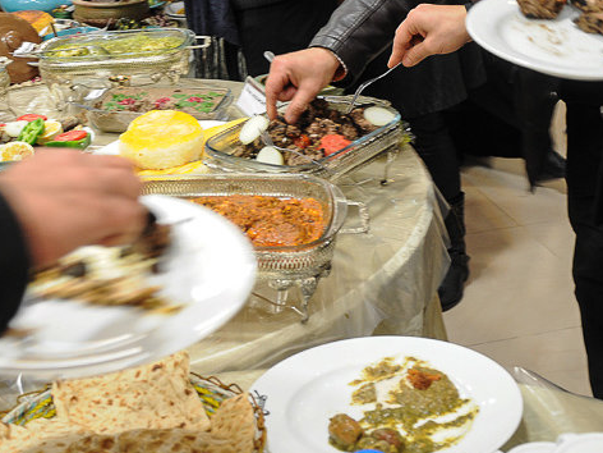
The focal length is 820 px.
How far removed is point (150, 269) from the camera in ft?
3.13

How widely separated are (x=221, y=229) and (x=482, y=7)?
0.69 meters

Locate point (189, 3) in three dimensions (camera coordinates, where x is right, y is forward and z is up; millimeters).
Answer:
(-447, 3219, 895)

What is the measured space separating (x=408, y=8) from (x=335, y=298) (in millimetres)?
933

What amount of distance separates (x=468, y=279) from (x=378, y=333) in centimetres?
202

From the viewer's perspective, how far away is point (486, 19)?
139 cm

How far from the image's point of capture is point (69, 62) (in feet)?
8.12

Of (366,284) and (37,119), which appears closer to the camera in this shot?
(366,284)

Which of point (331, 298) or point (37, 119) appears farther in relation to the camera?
point (37, 119)

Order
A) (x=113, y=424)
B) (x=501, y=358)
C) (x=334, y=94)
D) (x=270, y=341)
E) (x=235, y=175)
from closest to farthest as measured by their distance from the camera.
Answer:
(x=113, y=424), (x=270, y=341), (x=235, y=175), (x=334, y=94), (x=501, y=358)

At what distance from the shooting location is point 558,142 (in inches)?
190

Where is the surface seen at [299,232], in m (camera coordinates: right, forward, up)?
(0.00, 1.53, -0.01)

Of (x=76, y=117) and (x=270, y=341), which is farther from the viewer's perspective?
(x=76, y=117)

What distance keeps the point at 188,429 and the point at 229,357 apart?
1.16ft

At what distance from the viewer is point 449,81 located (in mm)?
3280

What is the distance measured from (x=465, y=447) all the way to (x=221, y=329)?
49 cm

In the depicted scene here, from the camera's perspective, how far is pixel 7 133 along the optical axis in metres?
2.16

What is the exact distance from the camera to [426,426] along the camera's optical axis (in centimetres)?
126

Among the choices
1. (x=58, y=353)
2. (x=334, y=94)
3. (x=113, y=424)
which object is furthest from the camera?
(x=334, y=94)

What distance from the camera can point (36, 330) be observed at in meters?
0.86

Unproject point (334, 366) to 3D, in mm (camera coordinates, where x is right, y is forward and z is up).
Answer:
(53, 1390, -232)

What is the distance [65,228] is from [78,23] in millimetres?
2774

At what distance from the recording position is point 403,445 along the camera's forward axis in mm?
1222
